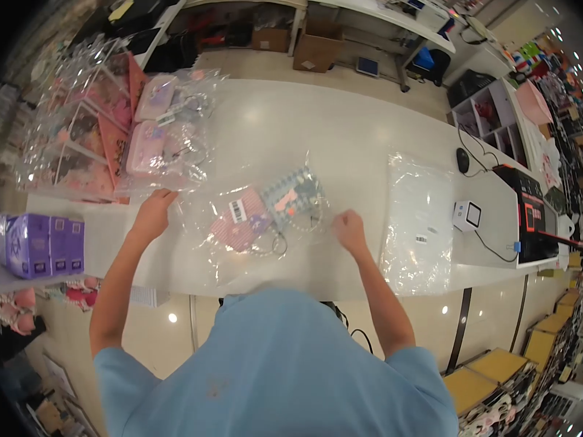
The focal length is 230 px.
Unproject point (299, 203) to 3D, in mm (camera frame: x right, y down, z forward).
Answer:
(19, -37, 570)

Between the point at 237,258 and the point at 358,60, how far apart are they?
203.0cm

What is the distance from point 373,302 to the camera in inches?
17.68

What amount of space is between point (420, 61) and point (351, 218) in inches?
83.13

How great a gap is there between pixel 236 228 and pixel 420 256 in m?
0.57

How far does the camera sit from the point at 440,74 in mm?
1700

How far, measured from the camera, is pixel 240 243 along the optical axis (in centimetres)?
54.0

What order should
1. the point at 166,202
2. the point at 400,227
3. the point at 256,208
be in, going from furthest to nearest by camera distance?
the point at 400,227 > the point at 256,208 > the point at 166,202

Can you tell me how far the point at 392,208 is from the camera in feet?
2.13

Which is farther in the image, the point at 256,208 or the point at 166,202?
the point at 256,208

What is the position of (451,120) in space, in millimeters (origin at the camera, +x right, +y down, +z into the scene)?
(1628, -1040, 1714)

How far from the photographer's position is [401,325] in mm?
374

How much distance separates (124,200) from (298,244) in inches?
21.59

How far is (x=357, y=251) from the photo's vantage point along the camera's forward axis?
0.50m

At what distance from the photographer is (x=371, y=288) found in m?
0.46

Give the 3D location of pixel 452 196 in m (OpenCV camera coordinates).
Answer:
(0.602, -0.091, 0.684)

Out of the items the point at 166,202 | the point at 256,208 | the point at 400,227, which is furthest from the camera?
the point at 400,227

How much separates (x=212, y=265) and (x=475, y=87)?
290.0cm

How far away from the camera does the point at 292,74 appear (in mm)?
1605

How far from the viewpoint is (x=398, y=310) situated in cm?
39.7

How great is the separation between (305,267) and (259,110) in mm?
479

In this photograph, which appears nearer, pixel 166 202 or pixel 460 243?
pixel 166 202

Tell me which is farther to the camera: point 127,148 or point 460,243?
point 460,243
